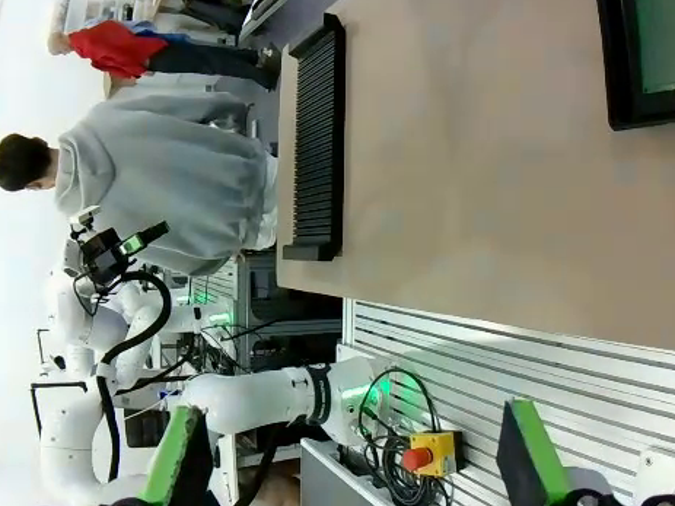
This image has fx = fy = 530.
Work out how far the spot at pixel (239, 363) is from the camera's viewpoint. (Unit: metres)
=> 2.07 metres
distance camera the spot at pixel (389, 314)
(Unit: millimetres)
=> 1095 millimetres
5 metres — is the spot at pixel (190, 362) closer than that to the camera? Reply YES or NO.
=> YES
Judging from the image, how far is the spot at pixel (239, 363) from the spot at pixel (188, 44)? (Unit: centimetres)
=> 251 centimetres
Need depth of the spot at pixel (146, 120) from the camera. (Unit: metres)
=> 1.51 metres
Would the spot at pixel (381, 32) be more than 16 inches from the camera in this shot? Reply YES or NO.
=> YES
